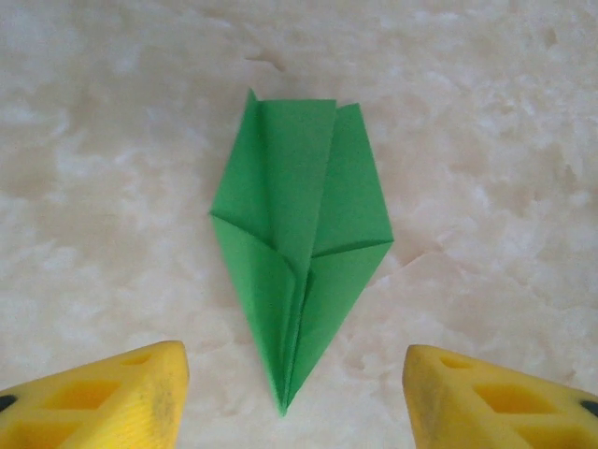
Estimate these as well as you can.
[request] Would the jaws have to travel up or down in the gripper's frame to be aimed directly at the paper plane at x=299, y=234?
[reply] down
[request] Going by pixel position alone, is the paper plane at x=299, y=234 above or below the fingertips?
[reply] above
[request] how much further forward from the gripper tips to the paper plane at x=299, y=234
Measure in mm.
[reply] 128
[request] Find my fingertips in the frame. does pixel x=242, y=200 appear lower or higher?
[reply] higher
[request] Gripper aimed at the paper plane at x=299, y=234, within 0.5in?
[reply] no
